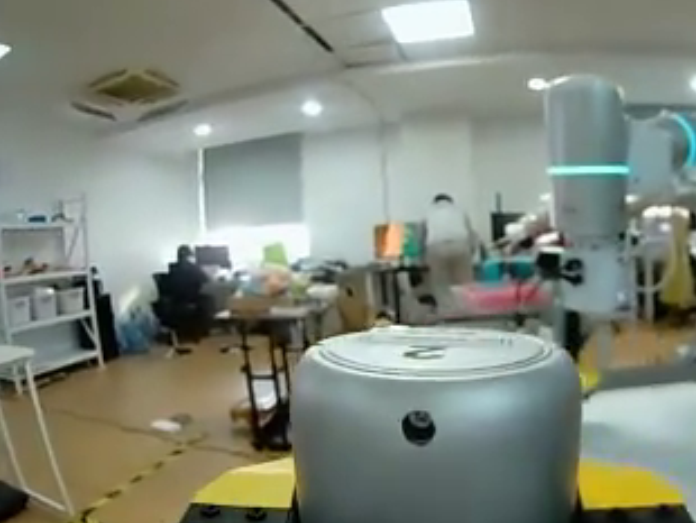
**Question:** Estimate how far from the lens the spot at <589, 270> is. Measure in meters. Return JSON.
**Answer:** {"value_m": 0.50}

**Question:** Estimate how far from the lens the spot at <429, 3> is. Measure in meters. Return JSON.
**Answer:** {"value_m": 2.86}

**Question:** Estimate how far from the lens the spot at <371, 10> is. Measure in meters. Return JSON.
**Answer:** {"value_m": 2.99}

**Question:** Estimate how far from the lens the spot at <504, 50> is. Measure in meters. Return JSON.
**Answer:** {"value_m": 3.66}

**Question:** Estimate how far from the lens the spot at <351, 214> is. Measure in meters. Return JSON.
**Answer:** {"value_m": 5.12}

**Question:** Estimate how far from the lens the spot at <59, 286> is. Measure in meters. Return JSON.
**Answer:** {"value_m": 4.29}

